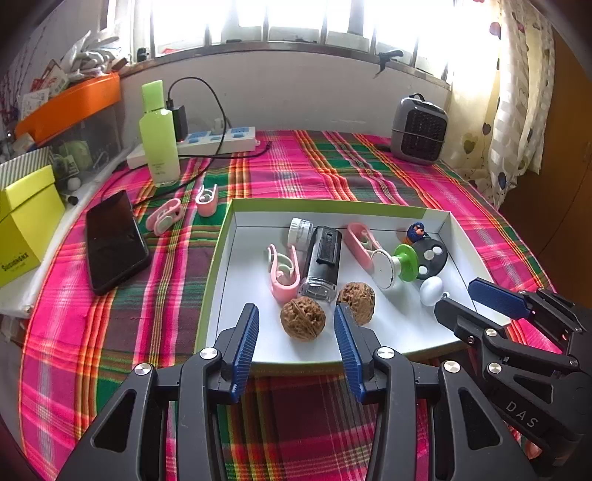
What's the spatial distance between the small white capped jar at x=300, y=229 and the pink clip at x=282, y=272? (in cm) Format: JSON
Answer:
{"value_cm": 4.1}
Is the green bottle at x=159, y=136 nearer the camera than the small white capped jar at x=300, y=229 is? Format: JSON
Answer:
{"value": false}
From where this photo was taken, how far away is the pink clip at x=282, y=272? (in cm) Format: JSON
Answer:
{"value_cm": 17.7}
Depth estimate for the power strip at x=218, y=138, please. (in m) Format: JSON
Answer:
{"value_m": 0.346}
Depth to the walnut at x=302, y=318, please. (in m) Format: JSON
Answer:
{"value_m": 0.139}
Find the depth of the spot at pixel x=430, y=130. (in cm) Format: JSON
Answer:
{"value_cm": 34.2}
